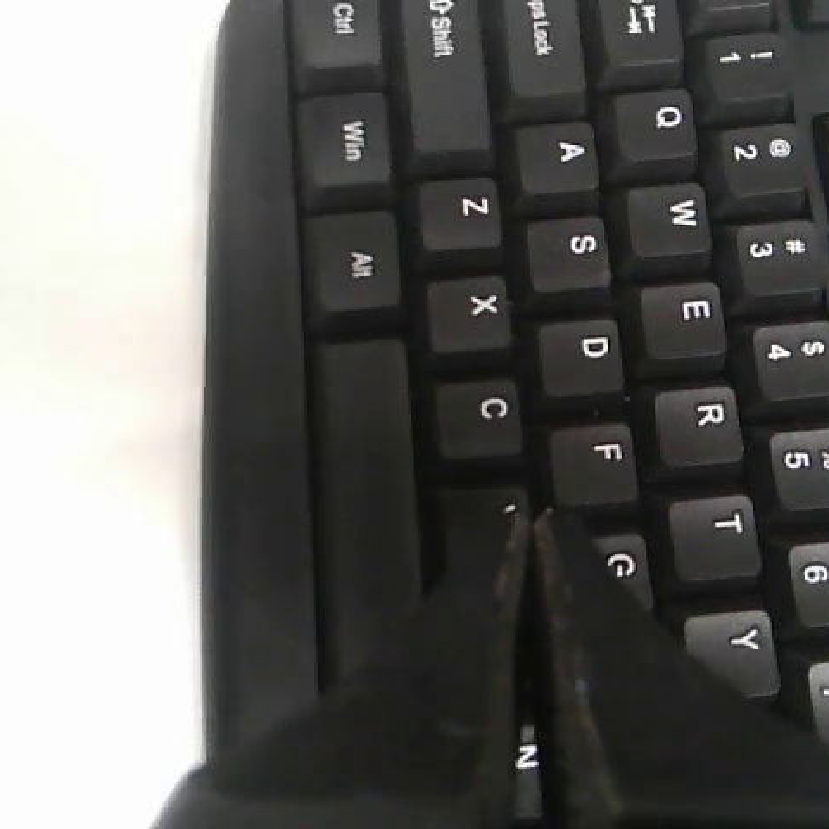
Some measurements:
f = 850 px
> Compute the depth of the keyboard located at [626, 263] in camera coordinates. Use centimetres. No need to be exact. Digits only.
15
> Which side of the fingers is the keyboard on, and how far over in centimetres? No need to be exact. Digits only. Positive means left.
-2
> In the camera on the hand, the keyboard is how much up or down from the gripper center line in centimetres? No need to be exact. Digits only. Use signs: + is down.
-4
